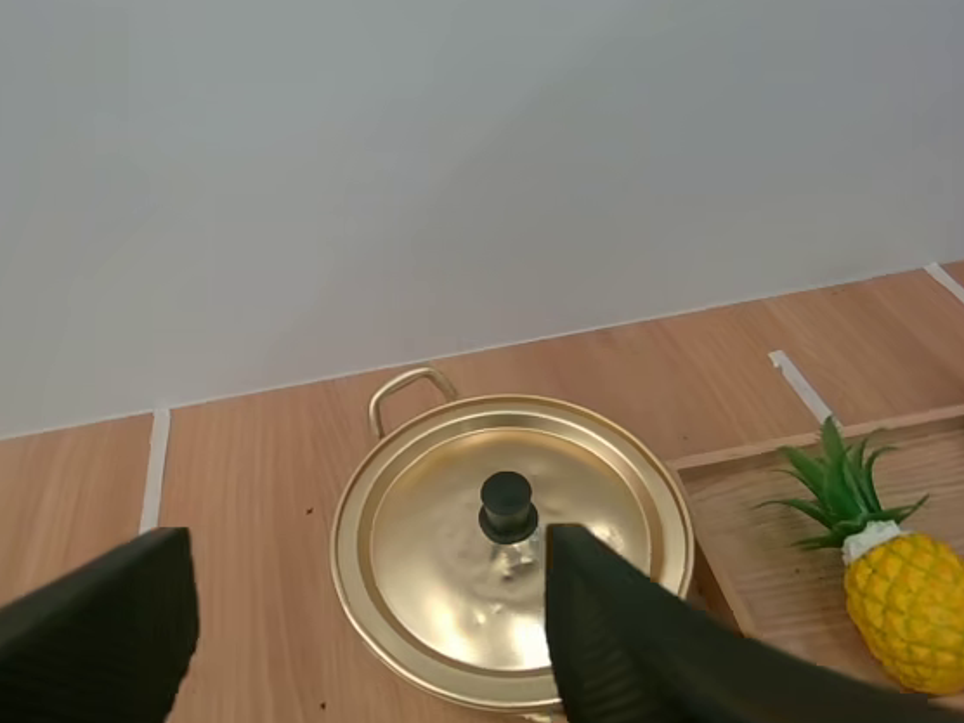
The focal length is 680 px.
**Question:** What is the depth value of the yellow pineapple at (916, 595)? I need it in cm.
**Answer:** Close to 29.3 centimetres.

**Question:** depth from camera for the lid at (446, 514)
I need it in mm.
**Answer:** Close to 331 millimetres.

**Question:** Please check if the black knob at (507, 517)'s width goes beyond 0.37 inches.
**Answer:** yes

